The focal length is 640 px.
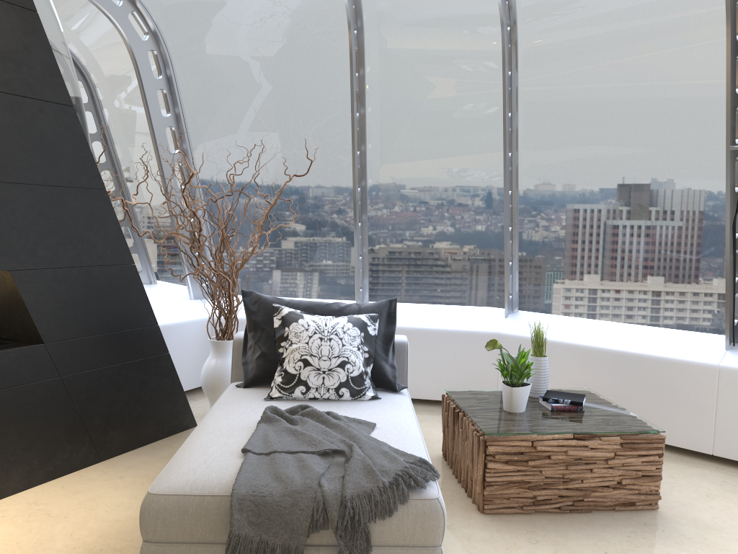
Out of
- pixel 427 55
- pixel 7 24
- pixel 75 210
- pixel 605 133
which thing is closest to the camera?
pixel 7 24

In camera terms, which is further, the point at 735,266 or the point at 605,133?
the point at 605,133

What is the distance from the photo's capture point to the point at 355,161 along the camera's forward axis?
4.95 metres

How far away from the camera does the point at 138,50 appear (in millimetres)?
4927

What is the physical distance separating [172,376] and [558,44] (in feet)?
11.5

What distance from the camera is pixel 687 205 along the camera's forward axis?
430 cm

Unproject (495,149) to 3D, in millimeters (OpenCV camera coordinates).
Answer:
(994, -999, 5021)

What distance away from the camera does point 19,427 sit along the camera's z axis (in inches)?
130

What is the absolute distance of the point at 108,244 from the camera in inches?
146

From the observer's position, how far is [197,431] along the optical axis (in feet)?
10.1

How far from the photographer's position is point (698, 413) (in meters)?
4.07

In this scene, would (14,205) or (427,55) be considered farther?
(427,55)

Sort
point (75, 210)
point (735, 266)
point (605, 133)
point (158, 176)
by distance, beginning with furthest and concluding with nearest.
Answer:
point (158, 176) > point (605, 133) > point (735, 266) > point (75, 210)

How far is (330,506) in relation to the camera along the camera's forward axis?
2346 mm

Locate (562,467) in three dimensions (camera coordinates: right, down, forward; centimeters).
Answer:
(98, 96, 324)

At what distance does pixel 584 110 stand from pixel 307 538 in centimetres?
351

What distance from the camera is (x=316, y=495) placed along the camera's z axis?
236 cm

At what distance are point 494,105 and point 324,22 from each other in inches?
56.2

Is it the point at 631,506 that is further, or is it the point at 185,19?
the point at 185,19

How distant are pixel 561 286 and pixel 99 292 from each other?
3.40 metres

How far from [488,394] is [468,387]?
1.15 m

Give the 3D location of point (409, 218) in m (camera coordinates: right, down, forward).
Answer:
(0.34, -0.49, 5.34)

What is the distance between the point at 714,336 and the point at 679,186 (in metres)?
1.08
